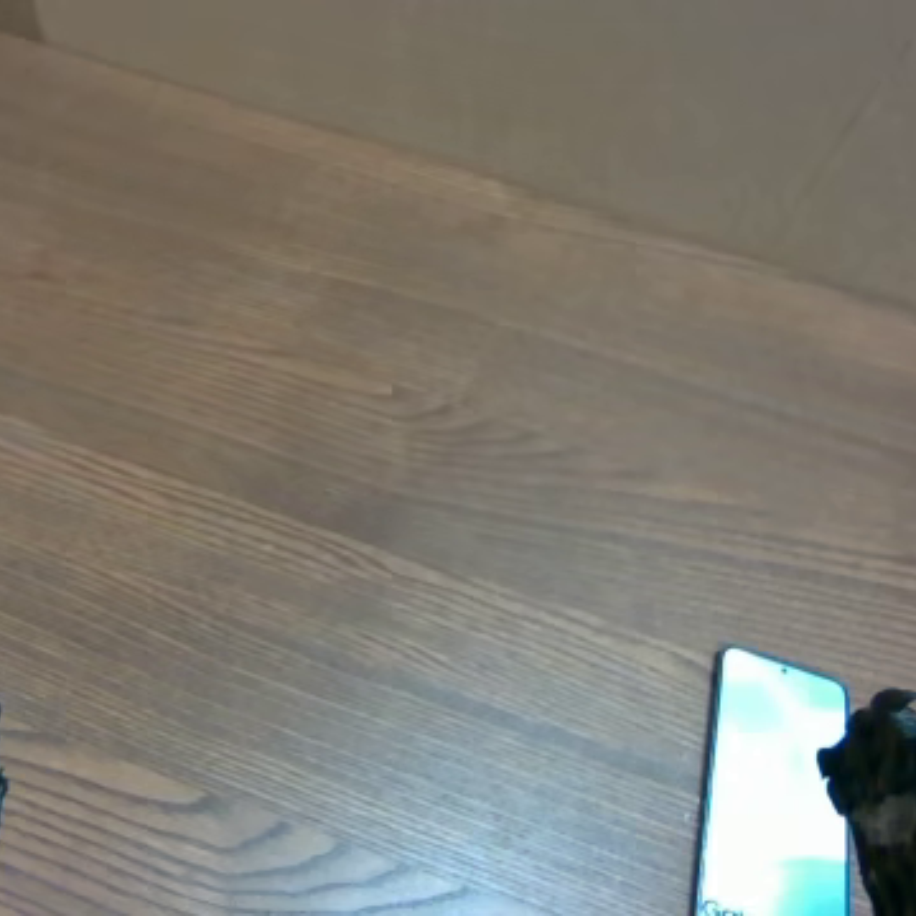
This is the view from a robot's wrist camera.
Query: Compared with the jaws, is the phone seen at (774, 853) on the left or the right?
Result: right
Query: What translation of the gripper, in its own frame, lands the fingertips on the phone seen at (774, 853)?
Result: right: 19.8 centimetres, down: 29.9 centimetres, forward: 22.2 centimetres
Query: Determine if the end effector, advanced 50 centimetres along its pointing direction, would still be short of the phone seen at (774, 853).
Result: no
